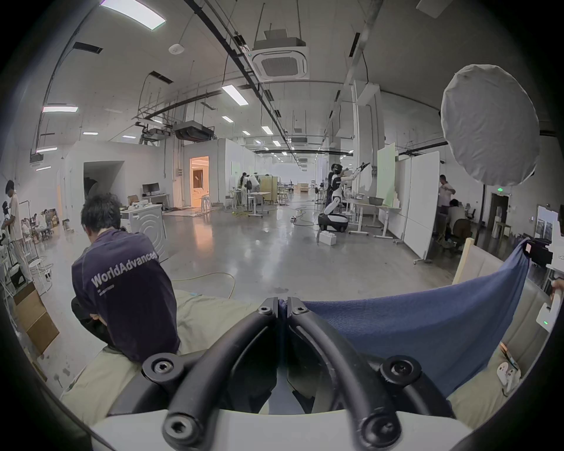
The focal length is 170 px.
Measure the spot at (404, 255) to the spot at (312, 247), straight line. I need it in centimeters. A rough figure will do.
approx. 170 cm
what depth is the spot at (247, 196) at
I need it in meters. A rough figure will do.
approx. 5.85 m
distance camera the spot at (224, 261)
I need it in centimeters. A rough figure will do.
approx. 233 cm
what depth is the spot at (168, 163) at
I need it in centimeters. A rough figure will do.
approx. 573 cm
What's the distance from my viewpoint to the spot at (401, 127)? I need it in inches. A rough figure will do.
approx. 194 in
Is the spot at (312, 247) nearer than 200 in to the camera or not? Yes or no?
yes
